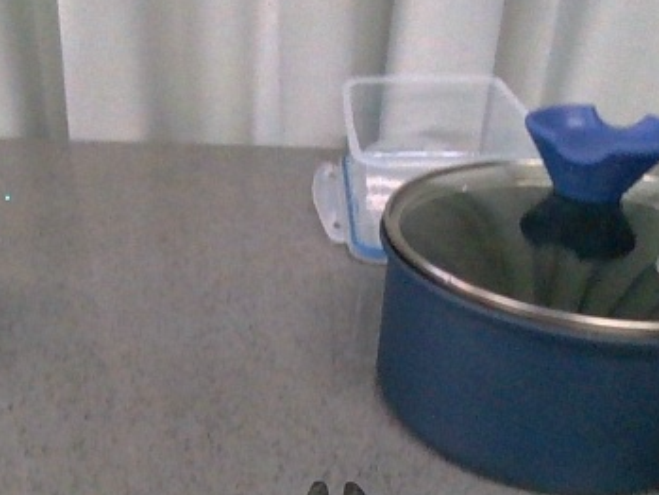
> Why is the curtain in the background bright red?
The curtain in the background is not bright red; it is a whitish colour.
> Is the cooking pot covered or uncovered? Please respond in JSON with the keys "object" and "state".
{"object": "cooking pot", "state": "covered"}
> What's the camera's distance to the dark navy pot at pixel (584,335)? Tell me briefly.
Roughly 27.3cm.
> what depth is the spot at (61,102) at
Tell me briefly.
73.6cm from the camera.
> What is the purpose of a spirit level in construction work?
A spirit level is used to determine whether a surface is truly horizontal or vertical.
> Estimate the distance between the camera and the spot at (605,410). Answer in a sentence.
I'd estimate 29.0cm.
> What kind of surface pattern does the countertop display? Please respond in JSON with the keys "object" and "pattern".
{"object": "countertop", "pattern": "speckled"}
